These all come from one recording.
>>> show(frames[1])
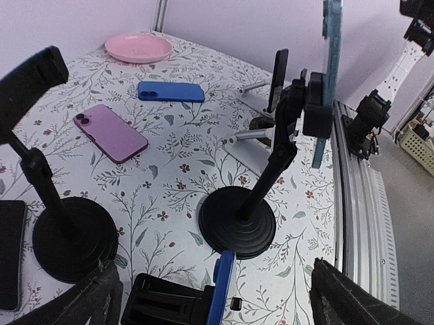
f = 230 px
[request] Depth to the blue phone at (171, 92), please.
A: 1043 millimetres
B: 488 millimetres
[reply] B
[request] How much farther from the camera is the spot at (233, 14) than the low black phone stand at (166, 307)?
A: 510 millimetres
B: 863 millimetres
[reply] A
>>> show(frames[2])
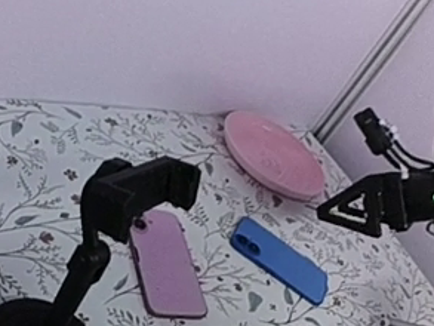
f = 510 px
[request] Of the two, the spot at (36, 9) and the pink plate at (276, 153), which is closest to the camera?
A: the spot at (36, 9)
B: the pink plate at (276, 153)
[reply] A
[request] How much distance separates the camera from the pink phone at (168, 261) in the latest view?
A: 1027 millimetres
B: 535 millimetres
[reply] B
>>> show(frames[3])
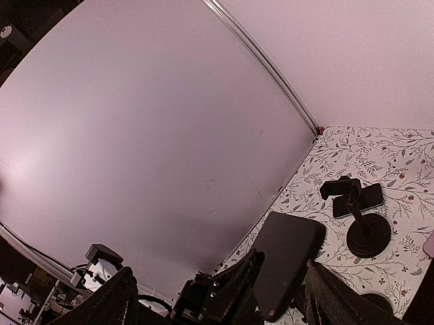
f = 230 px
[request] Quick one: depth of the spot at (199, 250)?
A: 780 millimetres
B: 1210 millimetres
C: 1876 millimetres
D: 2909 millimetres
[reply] A
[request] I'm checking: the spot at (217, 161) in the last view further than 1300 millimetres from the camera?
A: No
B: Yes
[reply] A
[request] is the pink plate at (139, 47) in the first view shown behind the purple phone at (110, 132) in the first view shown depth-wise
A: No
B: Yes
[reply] B
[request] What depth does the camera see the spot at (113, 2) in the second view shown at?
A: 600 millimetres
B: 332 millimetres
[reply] A
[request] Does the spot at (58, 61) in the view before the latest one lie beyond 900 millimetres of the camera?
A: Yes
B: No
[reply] B
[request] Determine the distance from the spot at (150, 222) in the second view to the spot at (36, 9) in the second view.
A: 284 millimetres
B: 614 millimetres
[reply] A
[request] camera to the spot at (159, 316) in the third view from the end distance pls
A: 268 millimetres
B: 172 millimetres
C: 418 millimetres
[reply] B
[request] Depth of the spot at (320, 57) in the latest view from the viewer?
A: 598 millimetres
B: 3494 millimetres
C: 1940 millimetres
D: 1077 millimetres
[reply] A
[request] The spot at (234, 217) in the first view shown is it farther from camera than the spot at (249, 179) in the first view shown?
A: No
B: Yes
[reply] A
